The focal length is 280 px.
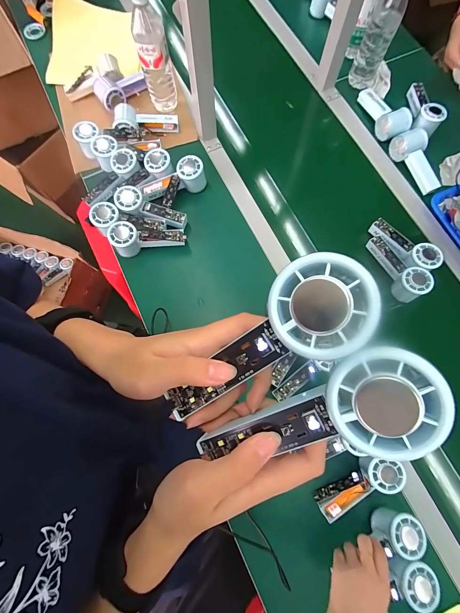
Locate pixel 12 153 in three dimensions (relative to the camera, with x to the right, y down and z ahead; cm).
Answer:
(-82.2, -58.1, 107.3)

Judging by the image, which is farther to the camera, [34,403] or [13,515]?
[34,403]

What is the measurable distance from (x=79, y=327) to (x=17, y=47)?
101.2cm

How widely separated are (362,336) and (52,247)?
1366 millimetres

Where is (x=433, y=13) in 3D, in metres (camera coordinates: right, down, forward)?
(1.025, -1.475, 1.429)

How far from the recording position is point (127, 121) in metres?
0.64

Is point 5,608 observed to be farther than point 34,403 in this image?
No

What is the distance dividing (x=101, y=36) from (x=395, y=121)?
0.83 meters

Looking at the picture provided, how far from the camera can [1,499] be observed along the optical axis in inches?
6.73

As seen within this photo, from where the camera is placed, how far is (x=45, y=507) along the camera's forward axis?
187mm

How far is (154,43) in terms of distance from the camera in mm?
561

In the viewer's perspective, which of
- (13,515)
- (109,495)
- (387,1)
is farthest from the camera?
(387,1)

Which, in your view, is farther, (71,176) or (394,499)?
(71,176)

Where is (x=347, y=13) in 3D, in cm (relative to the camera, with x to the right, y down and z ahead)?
(24.7, -61.8, 59.8)

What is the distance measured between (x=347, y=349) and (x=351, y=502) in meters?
0.46

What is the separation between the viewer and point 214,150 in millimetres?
686

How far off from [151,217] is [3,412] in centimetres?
49.4

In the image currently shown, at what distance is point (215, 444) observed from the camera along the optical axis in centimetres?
19.6

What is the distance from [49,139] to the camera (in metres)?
1.06

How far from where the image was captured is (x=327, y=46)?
66.6cm

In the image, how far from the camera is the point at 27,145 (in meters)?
1.05

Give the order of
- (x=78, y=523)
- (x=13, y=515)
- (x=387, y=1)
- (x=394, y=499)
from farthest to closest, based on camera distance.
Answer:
1. (x=387, y=1)
2. (x=394, y=499)
3. (x=78, y=523)
4. (x=13, y=515)

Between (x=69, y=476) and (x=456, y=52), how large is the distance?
1.11 metres
